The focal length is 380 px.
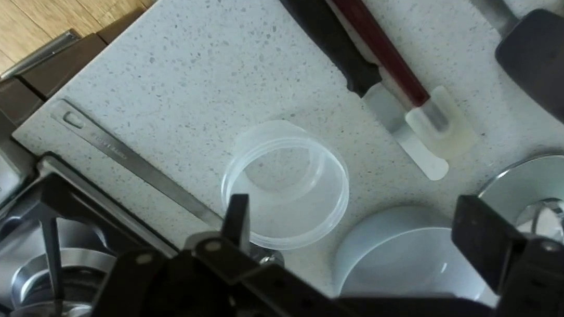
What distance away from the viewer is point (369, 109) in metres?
0.39

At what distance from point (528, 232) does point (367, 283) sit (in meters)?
0.21

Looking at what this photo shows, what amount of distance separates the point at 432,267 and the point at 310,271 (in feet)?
0.50

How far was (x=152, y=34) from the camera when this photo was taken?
32.6 centimetres

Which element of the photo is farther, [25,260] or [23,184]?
[25,260]

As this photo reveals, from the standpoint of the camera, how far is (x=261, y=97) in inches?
14.42

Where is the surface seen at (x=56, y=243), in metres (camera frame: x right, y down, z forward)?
(-0.214, 0.081, 0.358)

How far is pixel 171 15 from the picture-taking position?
32.1cm

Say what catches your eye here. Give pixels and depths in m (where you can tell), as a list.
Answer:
- counter [191,82]: 0.350 m
- grey bowl [405,259]: 0.479 m
- red-handled scraper [399,69]: 0.364 m
- clear plastic container [288,207]
- black gas hob [49,198]: 0.337 m
- steel ladle [139,166]: 0.376 m

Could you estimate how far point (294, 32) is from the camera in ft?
1.13

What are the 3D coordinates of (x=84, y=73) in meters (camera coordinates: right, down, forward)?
(-0.172, -0.074, 0.332)

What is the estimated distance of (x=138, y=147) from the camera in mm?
369

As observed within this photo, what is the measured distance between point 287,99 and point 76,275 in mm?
308

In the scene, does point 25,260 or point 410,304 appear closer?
point 410,304

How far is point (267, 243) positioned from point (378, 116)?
0.558 feet

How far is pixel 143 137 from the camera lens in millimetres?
366

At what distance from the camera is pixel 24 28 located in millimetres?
1071

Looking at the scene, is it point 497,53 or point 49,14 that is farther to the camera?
point 49,14
